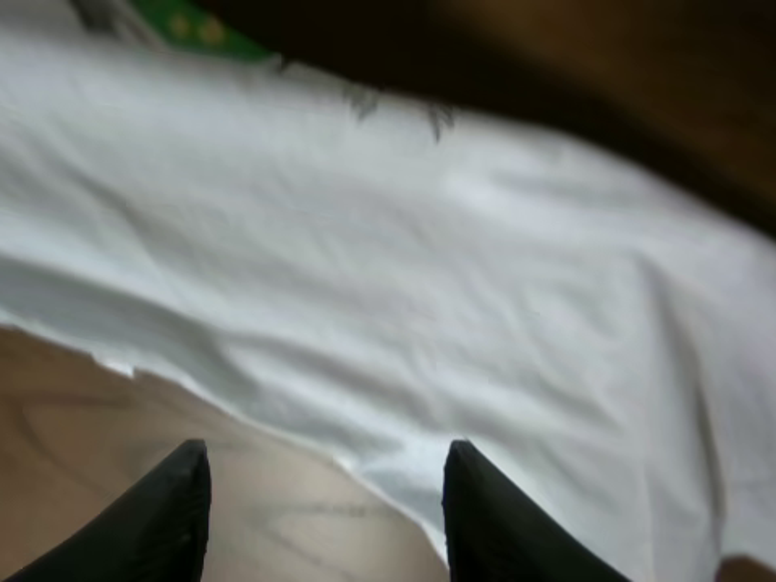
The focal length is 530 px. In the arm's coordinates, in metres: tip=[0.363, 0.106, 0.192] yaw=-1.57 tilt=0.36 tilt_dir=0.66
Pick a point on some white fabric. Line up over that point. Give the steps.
White fabric: at (406, 291)
Going straight down, the gripper lands at: (413, 300)
Offset right in the picture ≈ -0.004 m
Offset up in the picture ≈ 0.005 m
Picture right, in the arm's axes = (cos(yaw), sin(yaw)) = (cos(-1.57), sin(-1.57)) = (0.001, -1.000)
Picture up, in the arm's axes = (-sin(yaw), cos(yaw)) = (1.000, 0.001)
Move = offset right · picture right + offset up · picture up = -0.004 · (0.001, -1.000) + 0.005 · (1.000, 0.001) = (0.005, 0.004) m
Target = tip + move = (0.363, 0.106) + (0.005, 0.004) = (0.368, 0.110) m
Length of the move = √(0.005² + 0.004²) = 0.006 m
Lined up already (within 0.02 m)? 0.006 < 0.02, so yes
